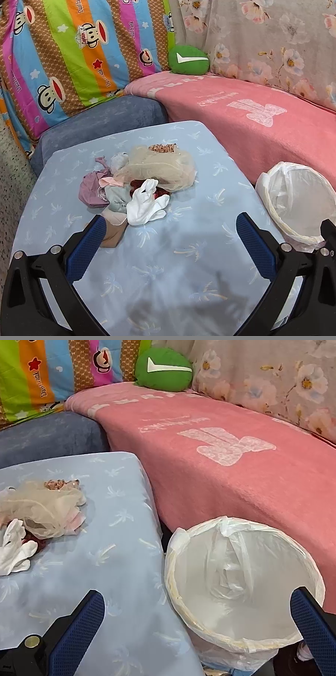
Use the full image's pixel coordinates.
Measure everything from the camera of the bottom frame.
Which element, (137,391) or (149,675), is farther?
(137,391)

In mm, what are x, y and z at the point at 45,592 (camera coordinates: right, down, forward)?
(-181, 115, 282)

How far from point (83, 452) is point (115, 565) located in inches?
27.14

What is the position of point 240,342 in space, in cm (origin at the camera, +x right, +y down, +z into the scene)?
(31.8, -83.1, 87.6)

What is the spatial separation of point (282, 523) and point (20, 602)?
1.536 ft

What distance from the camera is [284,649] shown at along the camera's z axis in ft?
1.50

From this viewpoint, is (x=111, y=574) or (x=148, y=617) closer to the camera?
(x=148, y=617)

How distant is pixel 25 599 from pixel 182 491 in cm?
43.2

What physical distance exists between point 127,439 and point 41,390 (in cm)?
65.5

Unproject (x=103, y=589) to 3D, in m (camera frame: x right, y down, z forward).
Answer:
(-0.092, 0.110, 0.296)

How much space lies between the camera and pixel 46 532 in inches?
12.85

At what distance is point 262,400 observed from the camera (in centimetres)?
97.2

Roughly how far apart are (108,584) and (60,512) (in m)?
0.15

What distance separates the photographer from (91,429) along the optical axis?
2.864 ft

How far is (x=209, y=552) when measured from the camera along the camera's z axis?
0.43 meters

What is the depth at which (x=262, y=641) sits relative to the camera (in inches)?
8.86

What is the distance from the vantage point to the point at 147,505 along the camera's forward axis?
18.05 inches

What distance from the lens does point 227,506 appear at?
489 mm

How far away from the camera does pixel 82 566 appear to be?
32.5 centimetres

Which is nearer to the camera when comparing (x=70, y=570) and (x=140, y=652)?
(x=140, y=652)

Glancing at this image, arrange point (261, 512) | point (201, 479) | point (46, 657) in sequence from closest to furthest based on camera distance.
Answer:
1. point (46, 657)
2. point (261, 512)
3. point (201, 479)

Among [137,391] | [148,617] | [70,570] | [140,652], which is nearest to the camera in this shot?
[140,652]
